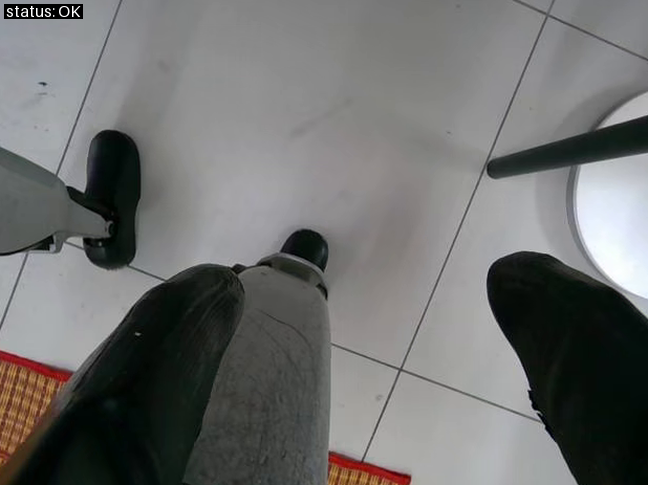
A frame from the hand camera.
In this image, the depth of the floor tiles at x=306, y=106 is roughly 57.2 centimeters.
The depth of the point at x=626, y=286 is 55.5 centimeters.
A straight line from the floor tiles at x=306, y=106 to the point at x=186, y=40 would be 18.3 centimeters long.
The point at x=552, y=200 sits 58.8 centimeters from the camera.
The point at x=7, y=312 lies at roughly 60.1 centimeters from the camera.
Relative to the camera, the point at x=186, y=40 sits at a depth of 56.4 centimeters.
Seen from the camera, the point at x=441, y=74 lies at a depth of 56.8 centimeters.
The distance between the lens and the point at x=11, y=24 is 56.3 centimeters.
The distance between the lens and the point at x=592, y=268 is 58.1 centimeters.
